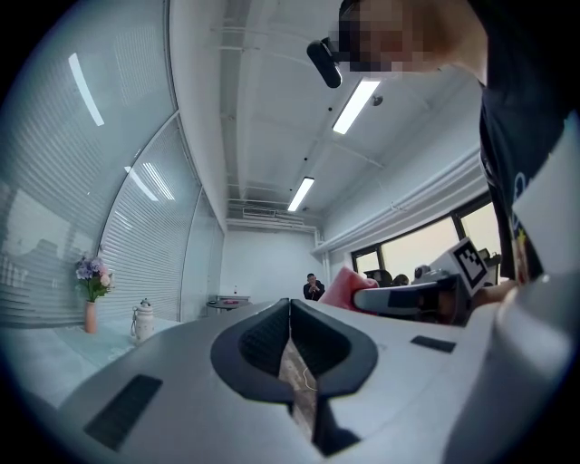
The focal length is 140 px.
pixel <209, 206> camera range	2.19 m
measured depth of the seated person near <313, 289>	2.86 m
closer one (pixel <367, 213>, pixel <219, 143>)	pixel <219, 143>
